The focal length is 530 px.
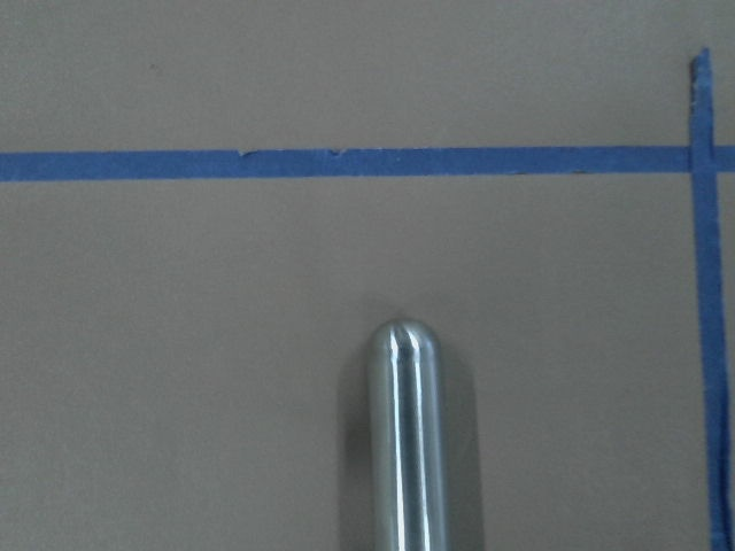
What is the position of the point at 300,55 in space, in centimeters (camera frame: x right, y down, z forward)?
(-2.4, -7.9, 18.8)

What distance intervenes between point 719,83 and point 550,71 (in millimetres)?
65

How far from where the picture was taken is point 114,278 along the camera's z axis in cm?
18.1

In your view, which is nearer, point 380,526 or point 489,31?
point 380,526

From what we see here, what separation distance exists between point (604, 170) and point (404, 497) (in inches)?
5.28

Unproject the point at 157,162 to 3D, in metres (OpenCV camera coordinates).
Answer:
(-0.072, -0.040, 0.184)

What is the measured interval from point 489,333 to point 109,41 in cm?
16.7

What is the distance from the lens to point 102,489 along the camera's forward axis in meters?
0.179

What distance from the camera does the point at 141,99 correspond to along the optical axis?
184 mm

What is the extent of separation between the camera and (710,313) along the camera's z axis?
0.641 ft

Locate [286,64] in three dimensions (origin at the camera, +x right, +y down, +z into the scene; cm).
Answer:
(-2.9, -7.5, 18.8)

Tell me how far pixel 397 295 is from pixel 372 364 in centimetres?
2.6

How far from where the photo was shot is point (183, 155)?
0.604 feet

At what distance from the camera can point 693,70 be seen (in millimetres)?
198

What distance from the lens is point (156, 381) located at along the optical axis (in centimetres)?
18.1

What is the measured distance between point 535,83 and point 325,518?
17.1 centimetres

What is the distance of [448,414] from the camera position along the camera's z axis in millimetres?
187

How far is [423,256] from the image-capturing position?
189 mm

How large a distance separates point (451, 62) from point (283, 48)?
60 mm
